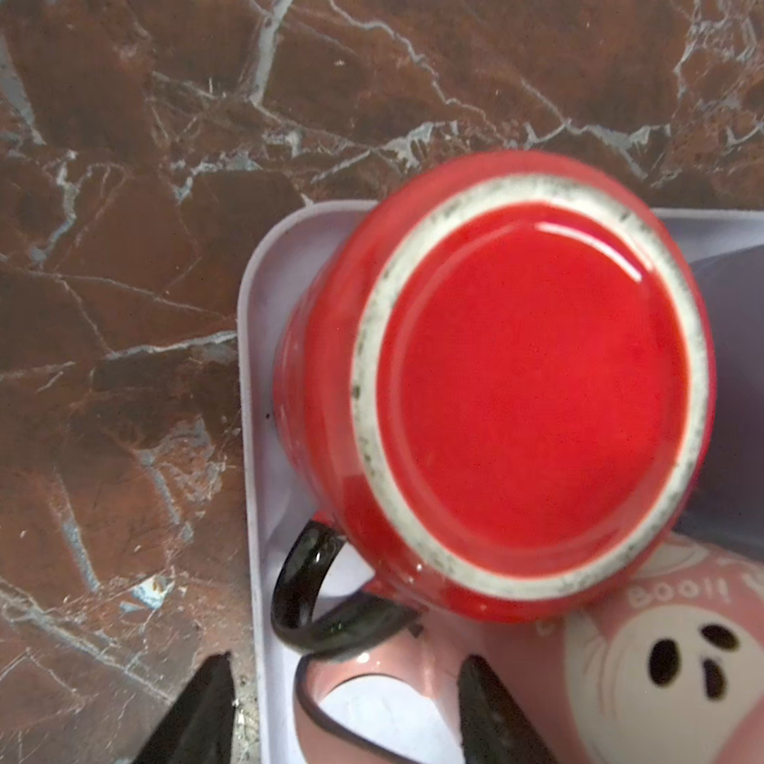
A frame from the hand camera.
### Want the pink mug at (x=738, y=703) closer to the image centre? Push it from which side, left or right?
right

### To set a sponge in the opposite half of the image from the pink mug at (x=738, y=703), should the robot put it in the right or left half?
left

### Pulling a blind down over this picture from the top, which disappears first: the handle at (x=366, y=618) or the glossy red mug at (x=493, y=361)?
the glossy red mug

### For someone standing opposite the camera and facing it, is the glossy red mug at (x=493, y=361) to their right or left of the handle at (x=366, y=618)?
left

